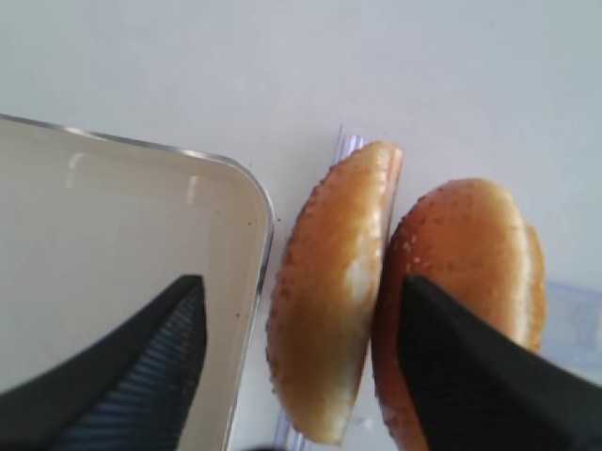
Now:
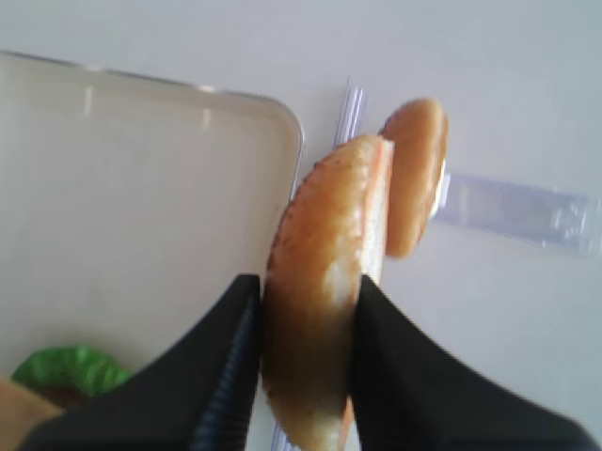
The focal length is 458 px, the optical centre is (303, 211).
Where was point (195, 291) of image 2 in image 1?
hidden
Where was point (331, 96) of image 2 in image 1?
[314, 151]
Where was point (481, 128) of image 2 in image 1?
[540, 201]
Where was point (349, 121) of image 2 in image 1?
hidden
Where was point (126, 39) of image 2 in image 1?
[13, 67]
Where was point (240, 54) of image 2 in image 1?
[178, 87]
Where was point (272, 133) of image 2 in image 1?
[227, 206]
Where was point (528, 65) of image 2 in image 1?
out of view
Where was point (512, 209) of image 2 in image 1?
[588, 326]
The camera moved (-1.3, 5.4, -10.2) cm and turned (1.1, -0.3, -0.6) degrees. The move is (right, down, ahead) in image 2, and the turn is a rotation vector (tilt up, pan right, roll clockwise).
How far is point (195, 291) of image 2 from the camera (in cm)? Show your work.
In image 1: hidden, so can't triangulate
Depth ≈ 32.3 cm
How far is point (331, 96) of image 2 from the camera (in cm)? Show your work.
In image 1: (314, 151)
Lens distortion: small
Corrected for the turn = (314, 151) rotated by (-1.1, 0.3, 0.6) degrees = (317, 160)
Disparity in y = 160 − 96 = 64 px
Pixels from centre = 160 − 211 = -51 px
Depth = (focal length × move down − pixels from centre × move ahead) ÷ disparity = (458 × 5.4 − (-51) × (-10.2)) ÷ 64 = (2473.2 − 520.2) ÷ 64 = 1953 ÷ 64 = 30.5 cm
